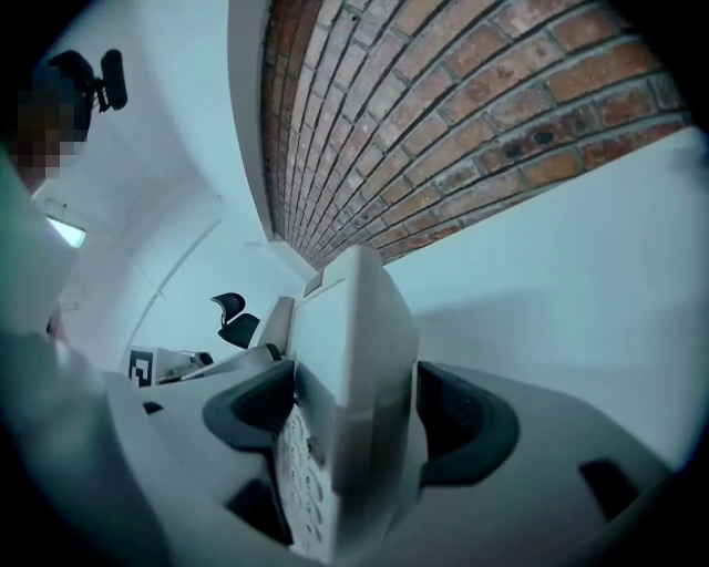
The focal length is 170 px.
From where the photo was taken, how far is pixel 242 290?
5.771 ft

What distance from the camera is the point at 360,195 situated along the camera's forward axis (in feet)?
1.760

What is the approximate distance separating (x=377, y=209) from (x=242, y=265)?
6.111 feet

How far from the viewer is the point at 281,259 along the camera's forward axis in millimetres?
1867

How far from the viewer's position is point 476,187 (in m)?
0.278

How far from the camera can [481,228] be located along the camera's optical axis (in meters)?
0.195

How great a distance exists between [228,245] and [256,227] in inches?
21.77

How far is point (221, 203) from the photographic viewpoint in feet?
5.510

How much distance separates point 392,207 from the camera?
1.605ft

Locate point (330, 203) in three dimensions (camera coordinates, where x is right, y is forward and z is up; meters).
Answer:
(-0.099, 0.689, 0.342)

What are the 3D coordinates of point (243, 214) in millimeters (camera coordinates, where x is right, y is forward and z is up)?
(-1130, 1473, 691)

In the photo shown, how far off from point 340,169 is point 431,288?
493 millimetres

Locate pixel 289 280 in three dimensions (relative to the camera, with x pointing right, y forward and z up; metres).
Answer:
(-0.762, 1.930, 0.009)

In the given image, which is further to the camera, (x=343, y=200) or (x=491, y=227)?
(x=343, y=200)

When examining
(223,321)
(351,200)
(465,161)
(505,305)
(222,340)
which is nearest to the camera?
(505,305)

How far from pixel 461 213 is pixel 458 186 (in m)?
0.069

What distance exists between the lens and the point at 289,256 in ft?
6.194

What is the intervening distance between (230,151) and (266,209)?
0.648m

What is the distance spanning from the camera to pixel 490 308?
0.458 ft

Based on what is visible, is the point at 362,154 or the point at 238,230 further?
the point at 238,230

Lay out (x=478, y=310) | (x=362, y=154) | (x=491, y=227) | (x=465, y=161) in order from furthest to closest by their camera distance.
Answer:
(x=362, y=154), (x=465, y=161), (x=491, y=227), (x=478, y=310)

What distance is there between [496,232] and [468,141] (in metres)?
0.208

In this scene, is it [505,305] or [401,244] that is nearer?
[505,305]
